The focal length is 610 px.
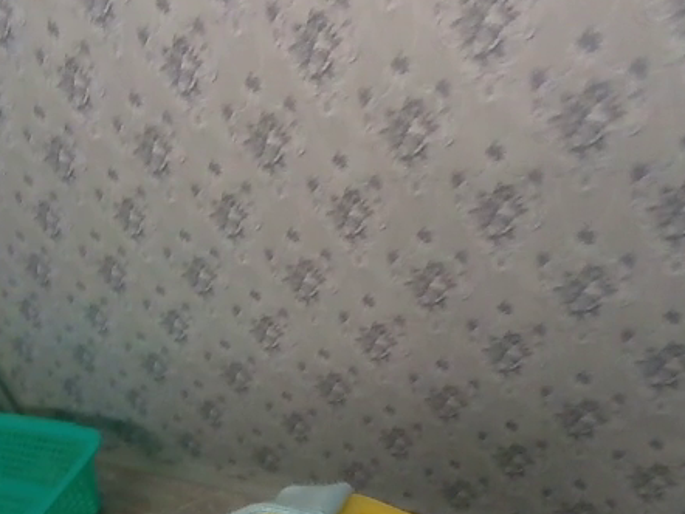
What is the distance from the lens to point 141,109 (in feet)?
1.675

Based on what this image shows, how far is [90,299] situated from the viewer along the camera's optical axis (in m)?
0.674

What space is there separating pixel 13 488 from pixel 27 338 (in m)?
0.212

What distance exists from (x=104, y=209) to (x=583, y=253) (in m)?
0.435

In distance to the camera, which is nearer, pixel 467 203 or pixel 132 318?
pixel 467 203

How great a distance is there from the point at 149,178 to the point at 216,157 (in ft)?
0.264

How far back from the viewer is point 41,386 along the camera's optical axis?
0.823 m

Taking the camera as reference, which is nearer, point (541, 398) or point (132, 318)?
point (541, 398)

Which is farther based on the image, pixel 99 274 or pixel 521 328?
pixel 99 274

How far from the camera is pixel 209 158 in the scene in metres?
0.512

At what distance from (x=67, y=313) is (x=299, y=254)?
0.347 m

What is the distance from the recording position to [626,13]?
35.4cm

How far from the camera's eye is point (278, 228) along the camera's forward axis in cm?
52.3

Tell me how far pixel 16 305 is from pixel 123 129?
34.9 centimetres

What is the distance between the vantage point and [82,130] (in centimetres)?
54.7

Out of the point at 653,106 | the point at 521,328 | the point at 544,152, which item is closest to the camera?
the point at 653,106

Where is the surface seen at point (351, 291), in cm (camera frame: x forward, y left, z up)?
(52.9, -0.7, -3.1)

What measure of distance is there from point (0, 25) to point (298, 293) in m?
0.345

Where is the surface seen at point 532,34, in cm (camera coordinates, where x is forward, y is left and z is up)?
(37.6, -11.4, 13.3)

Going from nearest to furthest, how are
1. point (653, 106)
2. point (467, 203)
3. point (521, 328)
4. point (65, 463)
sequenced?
point (653, 106), point (467, 203), point (521, 328), point (65, 463)

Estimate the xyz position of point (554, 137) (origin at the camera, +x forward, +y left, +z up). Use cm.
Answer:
(40.1, -13.6, 7.7)

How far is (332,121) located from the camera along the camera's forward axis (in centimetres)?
45.4

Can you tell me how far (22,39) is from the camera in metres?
0.518
